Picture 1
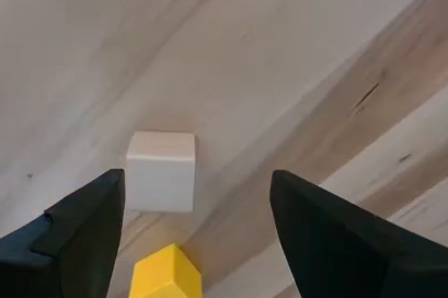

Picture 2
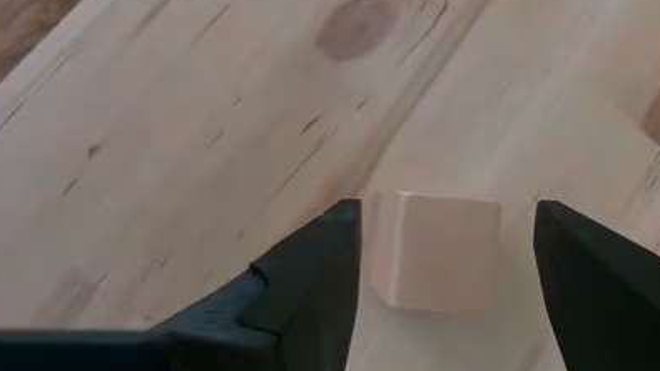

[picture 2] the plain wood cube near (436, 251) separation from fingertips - 3.9 cm.
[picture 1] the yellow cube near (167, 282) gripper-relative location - 1.3 cm to the left; 8.0 cm down; 4.5 cm forward.
